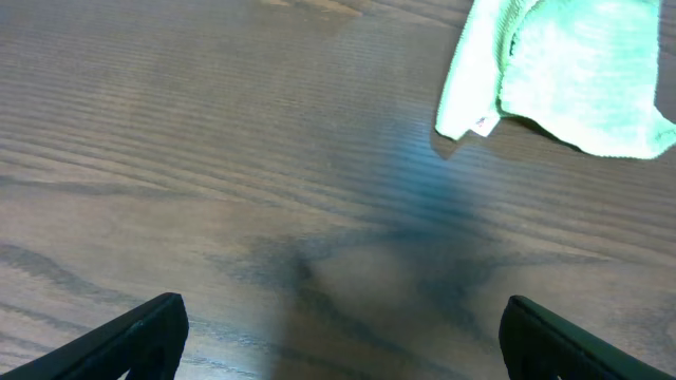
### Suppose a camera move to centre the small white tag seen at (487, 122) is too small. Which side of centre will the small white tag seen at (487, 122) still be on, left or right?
right

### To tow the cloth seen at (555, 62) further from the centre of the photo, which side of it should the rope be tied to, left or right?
right

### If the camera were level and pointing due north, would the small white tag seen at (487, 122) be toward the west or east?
east

